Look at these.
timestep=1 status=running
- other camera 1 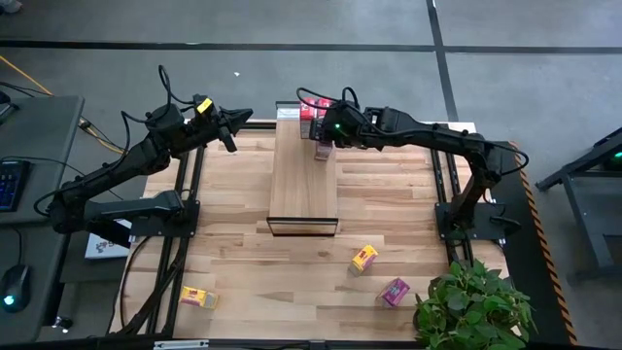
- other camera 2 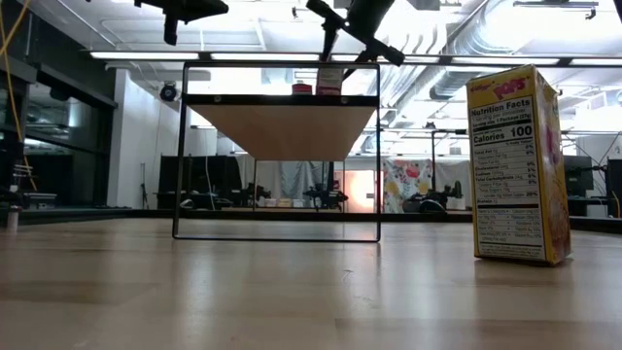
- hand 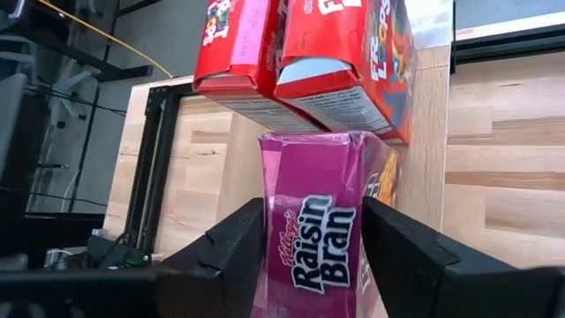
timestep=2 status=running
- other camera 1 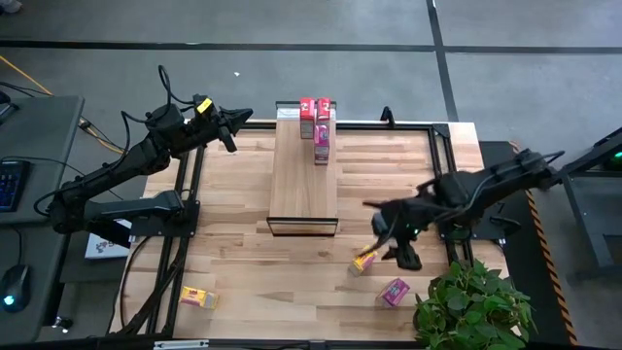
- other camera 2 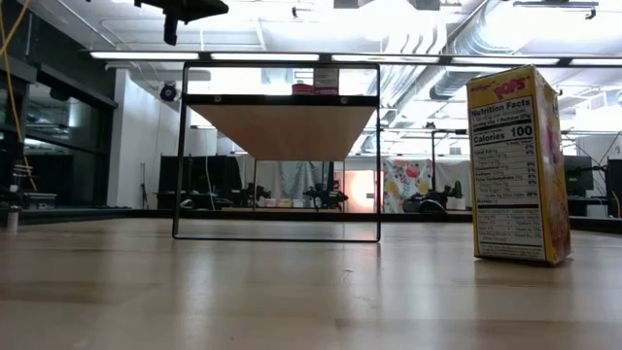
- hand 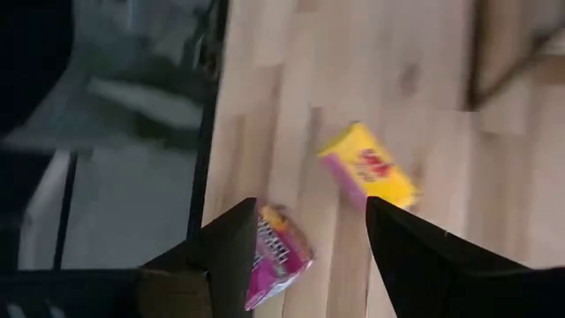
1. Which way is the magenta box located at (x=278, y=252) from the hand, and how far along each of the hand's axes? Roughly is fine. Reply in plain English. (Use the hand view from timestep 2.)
0.02 m left, 0.12 m down and 0.12 m forward from the fingertips.
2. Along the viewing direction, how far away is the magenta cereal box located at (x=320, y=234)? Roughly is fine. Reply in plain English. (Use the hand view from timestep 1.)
About 0.09 m.
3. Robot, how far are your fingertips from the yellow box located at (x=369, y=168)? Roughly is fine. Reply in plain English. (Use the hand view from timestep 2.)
Around 0.11 m to the yellow box located at (x=369, y=168).
